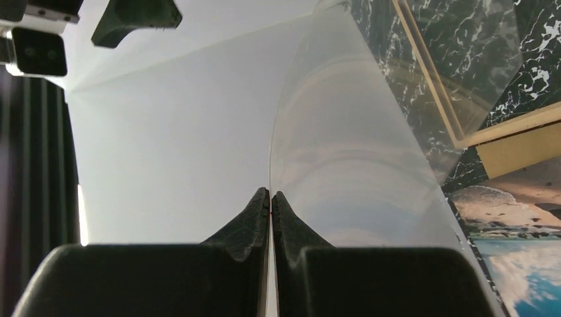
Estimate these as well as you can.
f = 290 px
I need the actual distance from the point at column 151, row 218 to the point at column 471, row 135, not the on-screen one. (Unit: cm) Answer: 81 cm.
Given the point at column 136, row 26 and the point at column 471, row 135, return the one farther from the camera. Answer: The point at column 471, row 135.
Find the depth of the point at column 105, row 41. (Unit: cm) Answer: 28 cm.
Depth order question: does the point at column 24, row 251 come after the point at column 151, row 218 going away from the camera? Reply YES or NO. Answer: YES.
Report the depth value at the point at column 243, row 86. (Unit: cm) Answer: 89 cm.
how far away is the point at column 55, row 102 from the camera in this shot
(Unit: cm) Answer: 230 cm.
